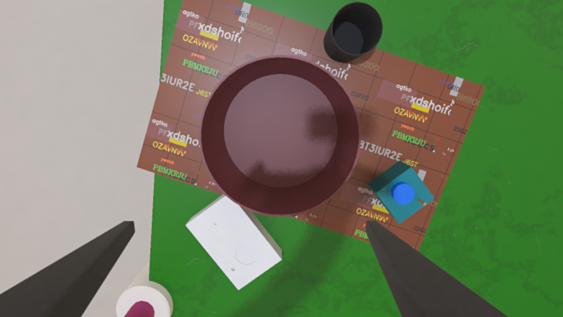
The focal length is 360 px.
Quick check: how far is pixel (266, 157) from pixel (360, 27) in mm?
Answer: about 243 millimetres
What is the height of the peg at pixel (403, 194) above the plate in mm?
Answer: about 14 millimetres
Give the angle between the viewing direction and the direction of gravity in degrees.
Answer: about 9 degrees
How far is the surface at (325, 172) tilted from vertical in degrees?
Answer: about 17 degrees
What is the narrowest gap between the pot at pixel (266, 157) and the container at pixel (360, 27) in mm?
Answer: about 30 millimetres
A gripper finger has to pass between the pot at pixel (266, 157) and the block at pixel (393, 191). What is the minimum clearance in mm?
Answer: about 61 millimetres
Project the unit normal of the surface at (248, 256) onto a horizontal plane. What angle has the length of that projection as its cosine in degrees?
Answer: about 90 degrees
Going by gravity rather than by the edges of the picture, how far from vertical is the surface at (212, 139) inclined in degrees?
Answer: about 9 degrees
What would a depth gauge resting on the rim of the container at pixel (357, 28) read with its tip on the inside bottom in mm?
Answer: about 102 millimetres
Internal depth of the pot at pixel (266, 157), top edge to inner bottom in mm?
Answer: about 94 millimetres
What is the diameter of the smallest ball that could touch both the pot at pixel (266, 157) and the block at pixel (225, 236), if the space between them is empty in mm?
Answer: about 20 millimetres
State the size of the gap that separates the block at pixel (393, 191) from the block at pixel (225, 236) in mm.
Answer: about 179 millimetres
